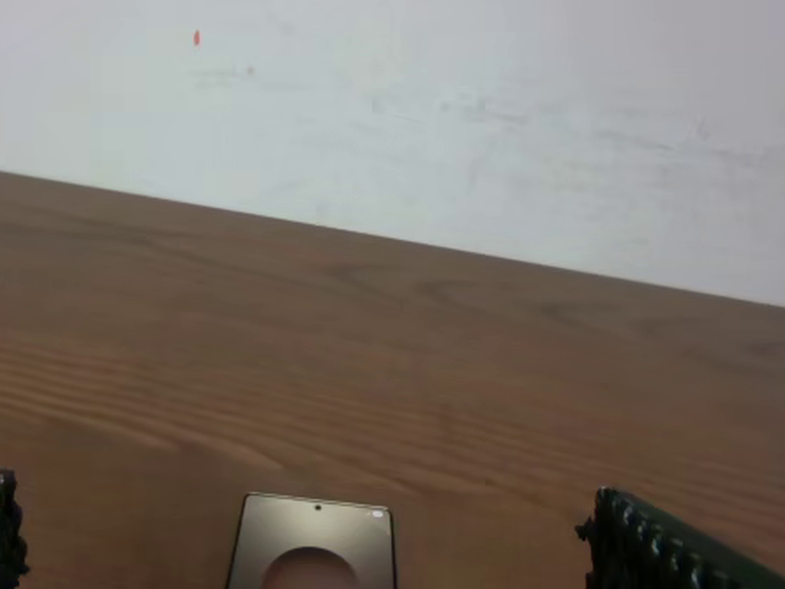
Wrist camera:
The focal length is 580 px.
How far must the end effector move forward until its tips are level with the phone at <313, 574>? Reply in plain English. The forward offset of the phone at <313, 574> from the gripper's fingertips along the approach axis is 11.4 cm.
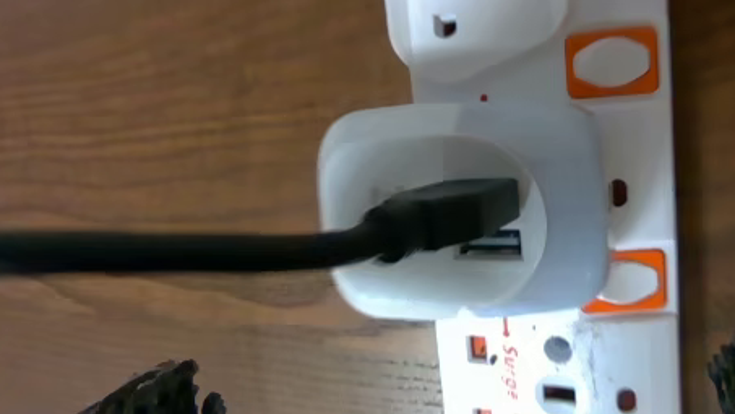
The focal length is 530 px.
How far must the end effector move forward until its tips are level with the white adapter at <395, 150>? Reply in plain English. The forward offset of the white adapter at <395, 150> from the gripper's fingertips along the approach axis is 3.5 cm.
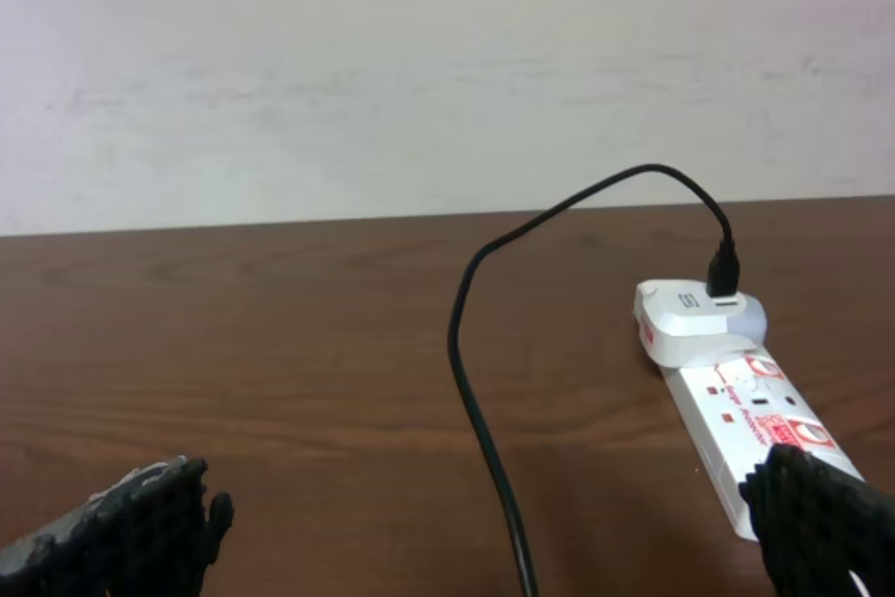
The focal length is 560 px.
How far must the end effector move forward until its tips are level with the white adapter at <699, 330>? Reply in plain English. The forward offset of the white adapter at <699, 330> from the gripper's fingertips along the approach axis is 21.8 cm.
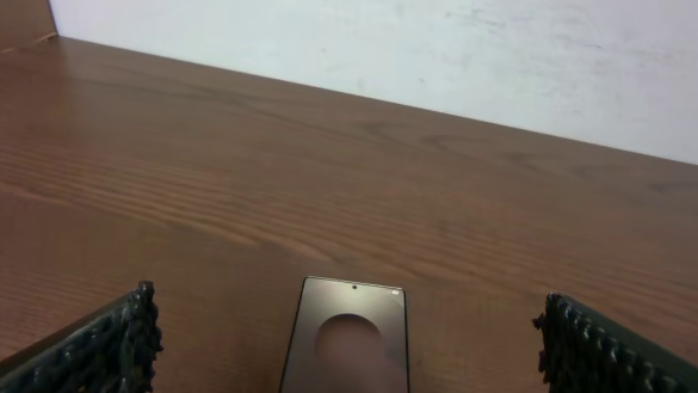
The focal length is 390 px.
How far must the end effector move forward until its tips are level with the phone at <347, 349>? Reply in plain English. The forward offset of the phone at <347, 349> from the gripper's fingertips along the approach axis is 10.5 cm.
